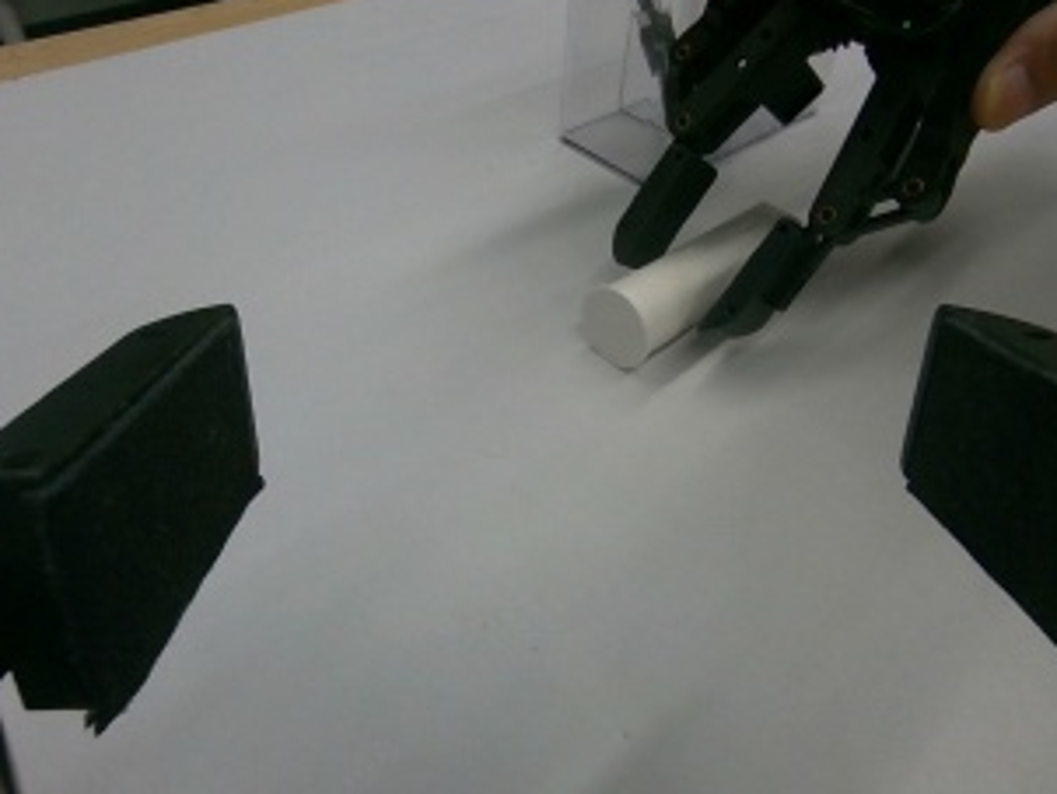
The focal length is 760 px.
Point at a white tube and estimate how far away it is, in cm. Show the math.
Position in the image: (652, 306)
Opposite edges: (672, 254), (703, 313)
Span in pixels = √((703 - 672)² + (313 - 254)²) = 67 px
Real span ≈ 2.1 cm
Distance from the camera = focal length · real span / span in pixels = 760 · 2.1 / 67 = 23.8 cm
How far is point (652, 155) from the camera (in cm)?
31.8
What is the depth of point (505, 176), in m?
0.323
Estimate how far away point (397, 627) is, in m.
0.176
